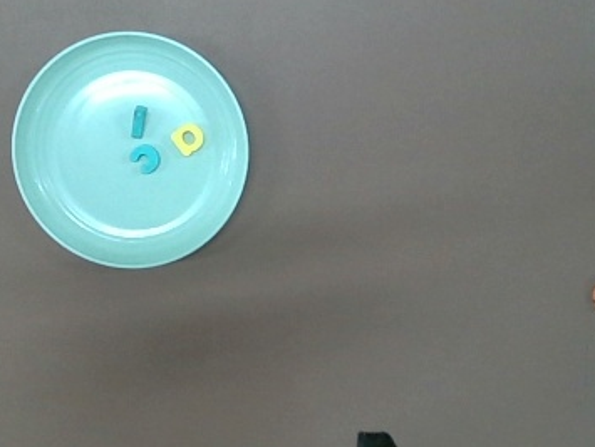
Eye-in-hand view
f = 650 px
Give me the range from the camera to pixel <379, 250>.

Around 59.6 centimetres

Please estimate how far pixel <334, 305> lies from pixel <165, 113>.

Around 22.9 centimetres

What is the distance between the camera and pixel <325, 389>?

Around 61.3 centimetres

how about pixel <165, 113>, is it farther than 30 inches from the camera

No

